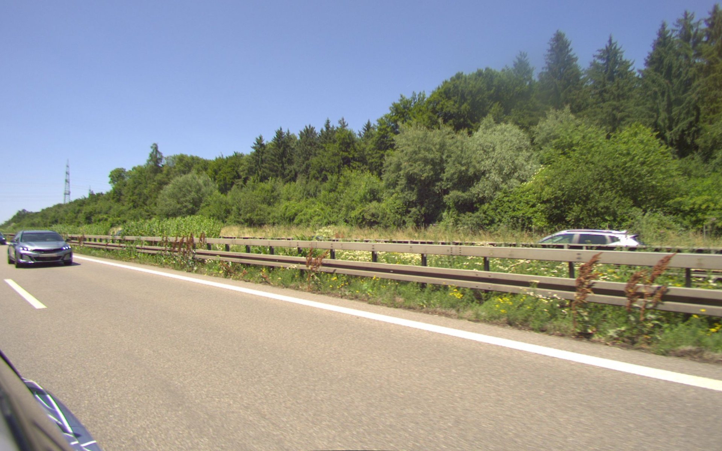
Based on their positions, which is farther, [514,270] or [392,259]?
[392,259]

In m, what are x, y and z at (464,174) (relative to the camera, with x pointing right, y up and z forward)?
(10.56, 4.61, 36.13)

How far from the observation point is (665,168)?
93.6 feet

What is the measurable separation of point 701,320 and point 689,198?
31062 mm

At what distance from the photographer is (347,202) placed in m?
52.2

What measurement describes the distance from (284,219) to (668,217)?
44.0 m

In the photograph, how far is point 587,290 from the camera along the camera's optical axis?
17.4 ft

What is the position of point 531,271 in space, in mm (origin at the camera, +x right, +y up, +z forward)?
(3282, -853, 6976)

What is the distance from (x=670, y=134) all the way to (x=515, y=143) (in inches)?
737

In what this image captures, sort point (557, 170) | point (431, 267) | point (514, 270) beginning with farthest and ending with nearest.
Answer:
point (557, 170), point (431, 267), point (514, 270)

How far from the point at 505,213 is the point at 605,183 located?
8169 mm

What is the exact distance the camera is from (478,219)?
113 ft

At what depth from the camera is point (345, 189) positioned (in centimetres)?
5752

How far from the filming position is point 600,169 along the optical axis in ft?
97.0

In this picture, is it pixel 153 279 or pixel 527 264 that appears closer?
pixel 527 264

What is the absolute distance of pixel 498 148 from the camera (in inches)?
1397

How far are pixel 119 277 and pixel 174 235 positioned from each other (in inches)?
169

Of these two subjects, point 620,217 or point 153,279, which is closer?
point 153,279

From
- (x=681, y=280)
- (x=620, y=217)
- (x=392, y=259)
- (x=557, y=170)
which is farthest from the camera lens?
(x=557, y=170)

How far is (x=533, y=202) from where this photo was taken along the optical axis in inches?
1277

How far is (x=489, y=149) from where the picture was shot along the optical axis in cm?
3751

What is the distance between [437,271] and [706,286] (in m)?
3.78

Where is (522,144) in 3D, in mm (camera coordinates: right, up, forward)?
(16599, 7756, 37340)
